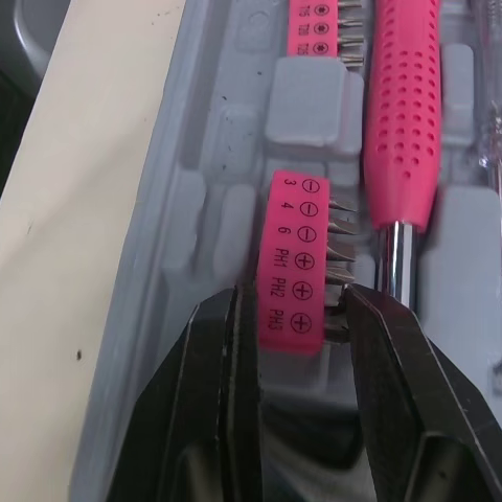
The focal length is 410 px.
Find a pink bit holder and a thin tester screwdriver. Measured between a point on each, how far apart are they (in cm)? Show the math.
Pink bit holder: at (291, 251), depth ≈ 10.1 cm
Thin tester screwdriver: at (494, 157), depth ≈ 12.1 cm
Offset in the image plane ≈ 6.8 cm
Depth offset = 12.1 - 10.1 = 2.0 cm
Straight-line distance = √(offset in the image plane² + depth offset²) = √(6.8² + 2.0²) = 7.1 cm
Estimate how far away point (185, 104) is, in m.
0.121
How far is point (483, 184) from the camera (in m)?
0.123
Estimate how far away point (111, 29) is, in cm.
16.1
